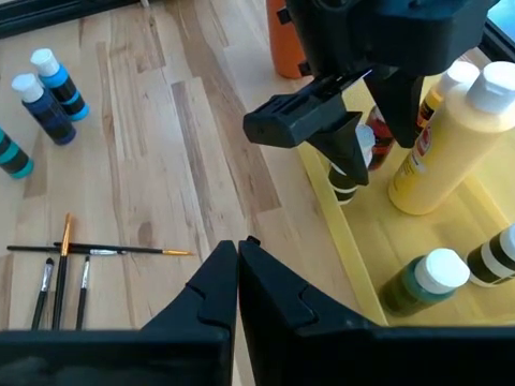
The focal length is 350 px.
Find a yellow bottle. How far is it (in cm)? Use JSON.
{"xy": [461, 73], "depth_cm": 30.9}
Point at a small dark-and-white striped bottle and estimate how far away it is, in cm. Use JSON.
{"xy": [509, 255], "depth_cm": 26.4}
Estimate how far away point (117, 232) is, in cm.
39.2
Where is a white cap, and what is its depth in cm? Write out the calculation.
Position in the image: (504, 79)
Endpoints: (481, 72), (514, 100)
Span in the image = √((514 − 481)² + (100 − 72)²) = 43 px
Real span ≈ 2.7 cm
Distance from the camera = focal length × real span ÷ span in the image = 350 × 2.7 ÷ 43 = 22.0 cm
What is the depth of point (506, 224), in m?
0.338
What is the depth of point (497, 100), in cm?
22.8
